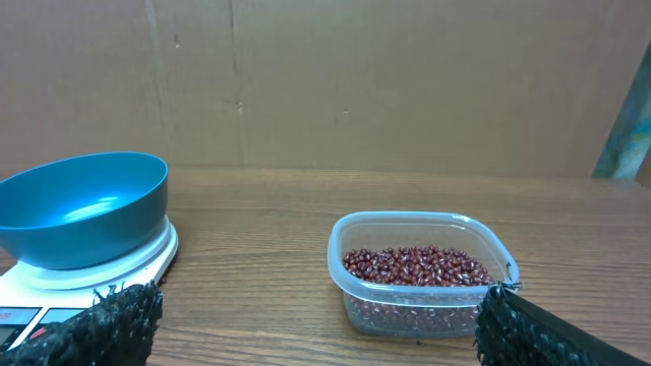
> Please estimate how far the blue bowl @ x=84, y=203 lies ahead of the gripper tips along its pointing axis.
11.1 in
> Robot, how far forward along the gripper's pointing direction is the white scale @ x=46, y=295 from your fingertips?
6.4 in
> Is the white scale @ x=46, y=295 located on the left relative to the gripper in this image?
yep
> Identify whether the blue bowl @ x=84, y=203 is left or right of the gripper in the image.
left
